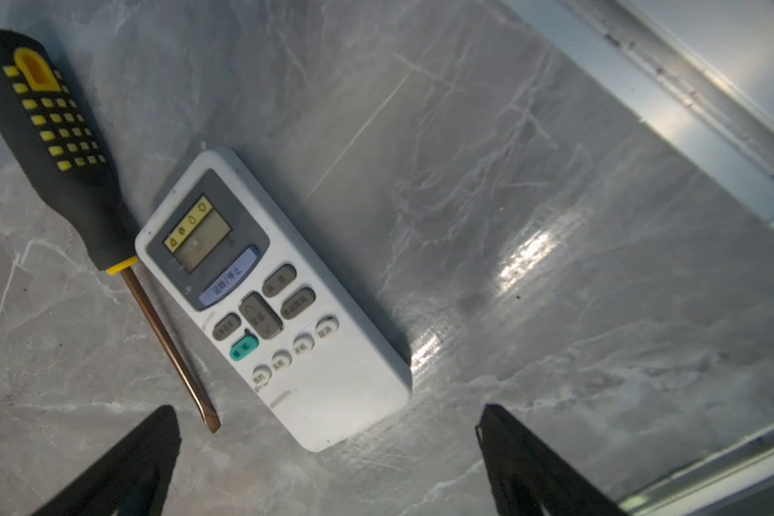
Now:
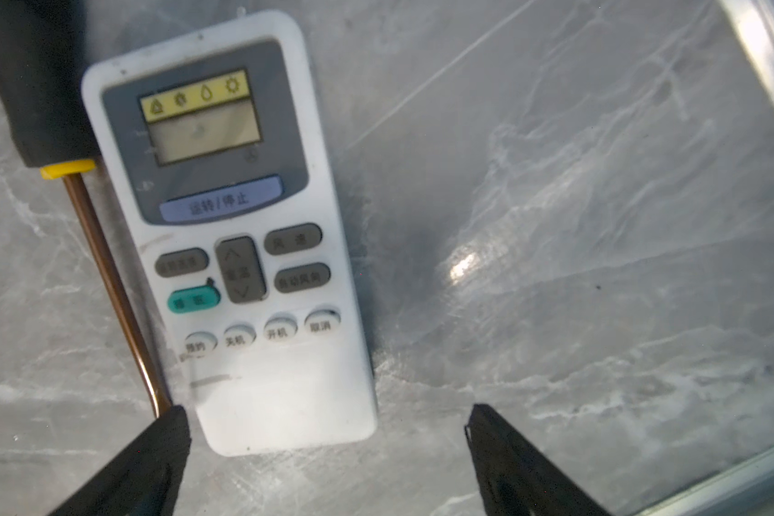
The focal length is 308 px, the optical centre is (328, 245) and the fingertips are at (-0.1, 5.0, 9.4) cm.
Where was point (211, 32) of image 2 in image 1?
[178, 185]
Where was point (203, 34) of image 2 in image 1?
[175, 189]
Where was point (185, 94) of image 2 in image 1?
[182, 226]
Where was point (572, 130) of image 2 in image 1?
[457, 176]
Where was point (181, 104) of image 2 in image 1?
[183, 233]
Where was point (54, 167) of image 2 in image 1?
[113, 268]
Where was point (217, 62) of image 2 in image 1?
[189, 199]
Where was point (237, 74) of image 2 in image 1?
[201, 199]
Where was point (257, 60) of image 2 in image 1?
[207, 185]
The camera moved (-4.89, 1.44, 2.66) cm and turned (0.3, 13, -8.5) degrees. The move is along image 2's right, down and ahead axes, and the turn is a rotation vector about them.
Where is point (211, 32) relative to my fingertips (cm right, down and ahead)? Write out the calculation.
In image 1: (178, 185)
Lens distortion: small
With the camera's turn undone = (178, 185) rotated by (-0.3, -13, 8.5) degrees = (92, 147)
Disparity in x = 92 − 211 = -119 px
Pixels from centre = 92 − 328 = -236 px
Depth = (focal length × move right − pixels from centre × move ahead) / disparity = (308 × (-4.89) − (-236) × 2.66) / (-119) = (-1506.12 − (-627.76)) / (-119) = -878.36 / (-119) = 7.4 cm
Right of the camera ≈ -2.8 cm
Down from the camera ≈ -4.8 cm
Offset = (right, down, depth) − fingertips = (-2.8, -4.8, 7.4) − (-0.1, 5.0, 9.4) = (-2.7, -9.8, -2.0) cm
Between the fingers? no
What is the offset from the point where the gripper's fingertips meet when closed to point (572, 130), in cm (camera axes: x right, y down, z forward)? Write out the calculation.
In image 1: (457, 176)
Lens distortion: small
With the camera's turn undone = (457, 176) rotated by (-0.3, -13, 8.5) degrees = (389, 196)
Disparity in x = 389 − 572 = -183 px
Pixels from centre = 389 − 328 = 61 px
Depth = (focal length × move right − pixels from centre × move ahead) / disparity = (308 × (-4.89) − 61 × 2.66) / (-183) = (-1506.12 − 162.26) / (-183) = -1668.38 / (-183) = 9.1 cm
Right of the camera ≈ 7.3 cm
Down from the camera ≈ -3.2 cm
Offset = (right, down, depth) − fingertips = (7.3, -3.2, 9.1) − (-0.1, 5.0, 9.4) = (7.4, -8.2, -0.3) cm
Between the fingers? no
